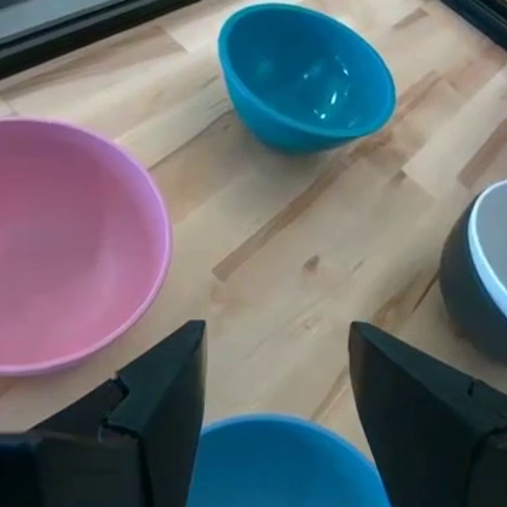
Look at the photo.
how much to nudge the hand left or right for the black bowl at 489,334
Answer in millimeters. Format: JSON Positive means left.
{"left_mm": -163}
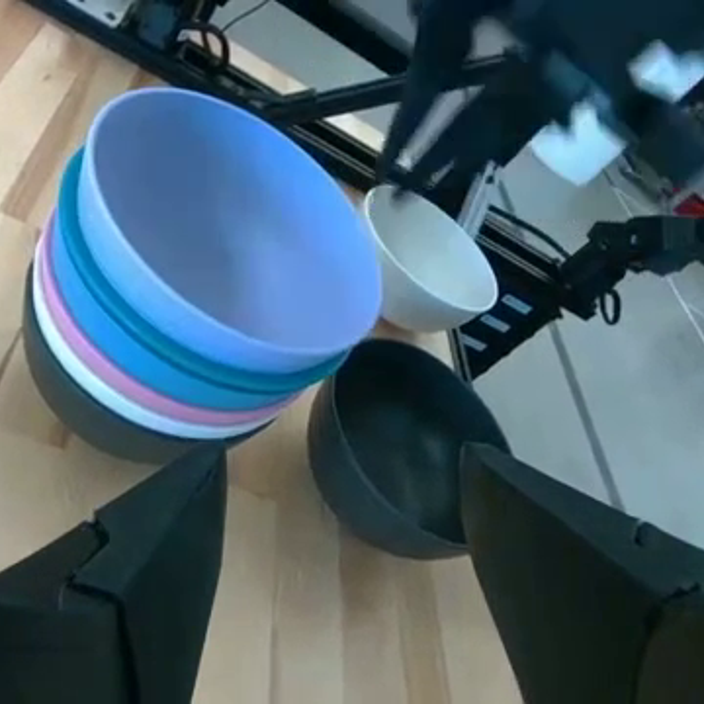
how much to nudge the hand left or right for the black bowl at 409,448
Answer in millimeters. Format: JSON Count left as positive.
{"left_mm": -74}
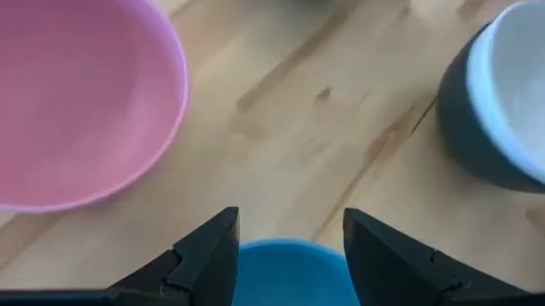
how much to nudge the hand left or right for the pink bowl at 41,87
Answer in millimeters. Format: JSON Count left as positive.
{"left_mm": 169}
